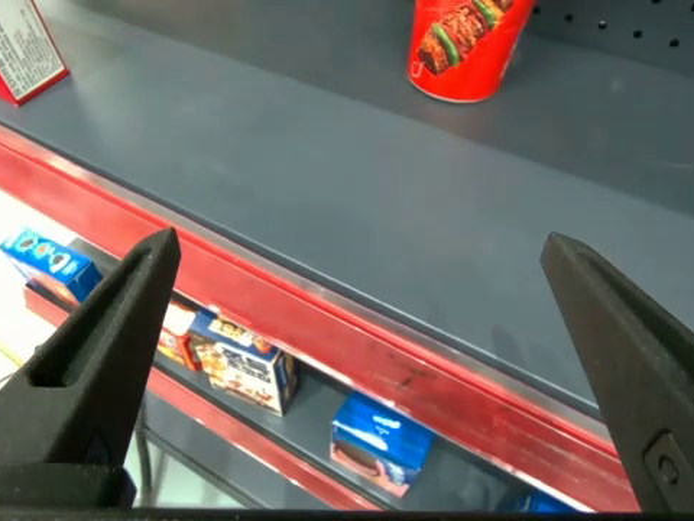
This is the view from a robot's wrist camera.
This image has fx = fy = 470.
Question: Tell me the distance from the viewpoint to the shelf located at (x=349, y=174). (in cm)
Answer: Around 30.4 cm.

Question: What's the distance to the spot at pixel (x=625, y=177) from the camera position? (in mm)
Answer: Close to 321 mm.

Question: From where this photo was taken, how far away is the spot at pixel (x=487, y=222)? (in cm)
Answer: I'd estimate 29.2 cm.

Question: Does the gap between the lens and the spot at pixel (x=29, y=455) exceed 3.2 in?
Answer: no

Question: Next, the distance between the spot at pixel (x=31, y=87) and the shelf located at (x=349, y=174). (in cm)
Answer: The distance is about 23.7 cm.

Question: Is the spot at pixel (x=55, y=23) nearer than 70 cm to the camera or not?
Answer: yes

